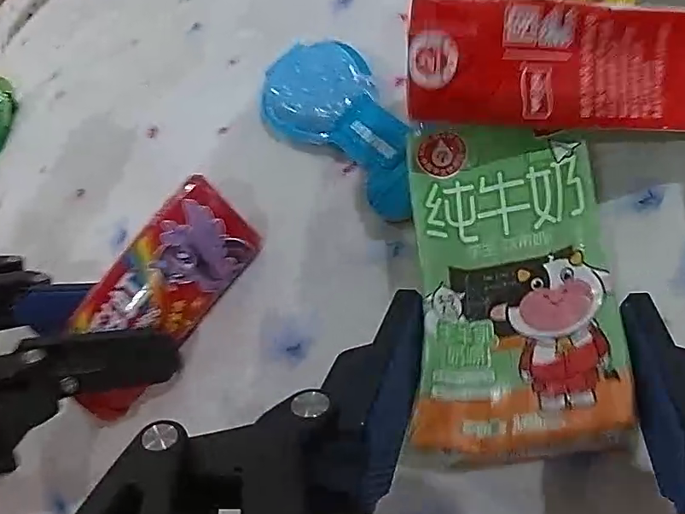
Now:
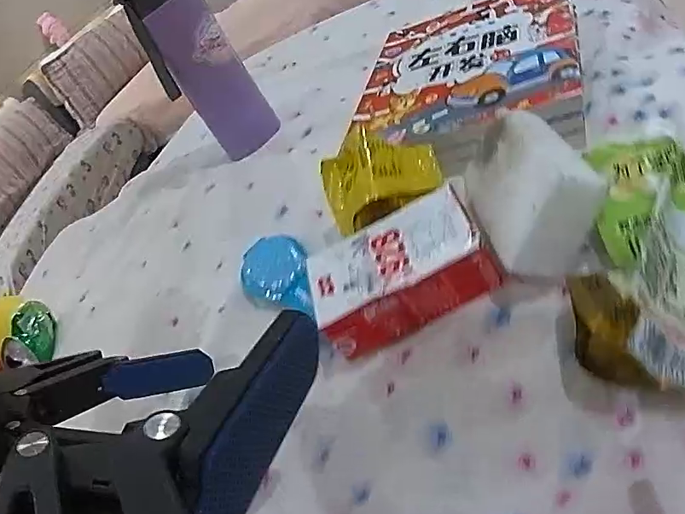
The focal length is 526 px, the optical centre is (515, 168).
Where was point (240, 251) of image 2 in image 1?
[268, 52]
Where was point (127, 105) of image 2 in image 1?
out of view
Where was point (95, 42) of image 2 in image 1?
out of view
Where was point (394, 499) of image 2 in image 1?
out of view
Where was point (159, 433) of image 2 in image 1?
on the gripper
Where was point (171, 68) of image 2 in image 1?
out of view
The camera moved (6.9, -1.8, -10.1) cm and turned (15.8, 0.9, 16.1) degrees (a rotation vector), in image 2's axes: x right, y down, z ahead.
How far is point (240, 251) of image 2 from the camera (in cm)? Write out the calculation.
In image 1: (268, 52)
Lens distortion: too large to triangulate
Estimated depth ≈ 33.6 cm
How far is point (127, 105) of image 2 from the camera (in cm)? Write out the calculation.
In image 1: out of view, so can't triangulate
Estimated depth ≈ 156.4 cm
